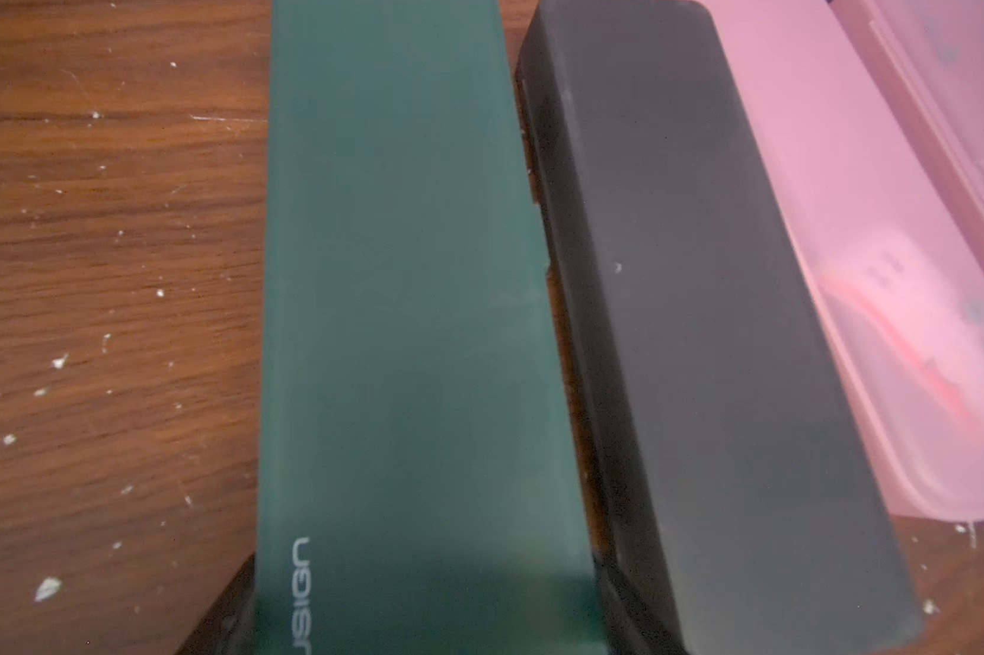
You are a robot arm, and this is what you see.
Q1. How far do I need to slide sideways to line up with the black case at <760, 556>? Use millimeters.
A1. Right by 77 mm

